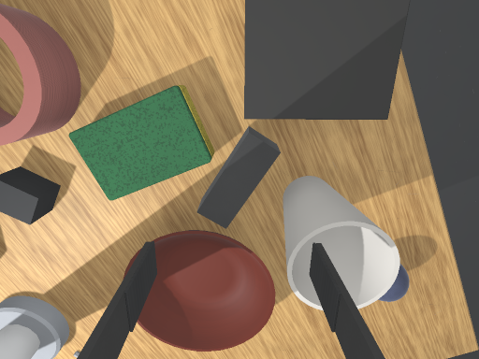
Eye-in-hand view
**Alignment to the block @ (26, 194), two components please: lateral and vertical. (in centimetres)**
Centering the claw on the block @ (26, 194) means moving it 18.1 cm to the left and 0.2 cm up.

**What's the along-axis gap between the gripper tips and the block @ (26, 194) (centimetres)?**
The along-axis distance from the fingertips to the block @ (26, 194) works out to 9.3 cm.

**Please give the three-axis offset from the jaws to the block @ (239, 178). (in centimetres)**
The arm brings its fingertips to the block @ (239, 178) by translating the gripper 0.4 cm to the right, 1.9 cm up and 8.6 cm forward.

